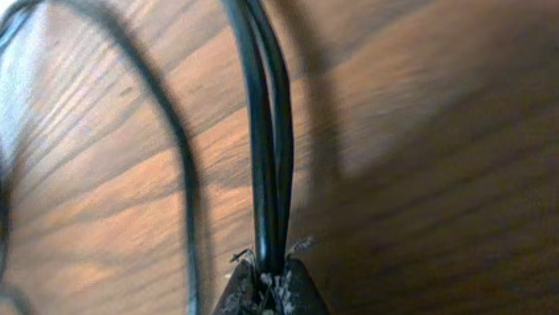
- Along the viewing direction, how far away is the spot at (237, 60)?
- 116 millimetres.
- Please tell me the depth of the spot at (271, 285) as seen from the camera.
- 87 millimetres.
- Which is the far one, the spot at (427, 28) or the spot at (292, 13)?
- The spot at (292, 13).
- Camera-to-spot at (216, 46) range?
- 122 millimetres.
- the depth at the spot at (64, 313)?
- 199 millimetres.
